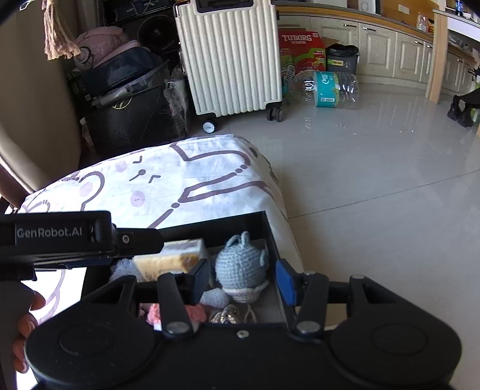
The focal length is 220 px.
Work out how far the cream ribbed suitcase is from the camera's viewpoint. Answer: approx. 23.9 inches
Jaw opening for the grey-blue crocheted toy? Answer: approx. 2.2 inches
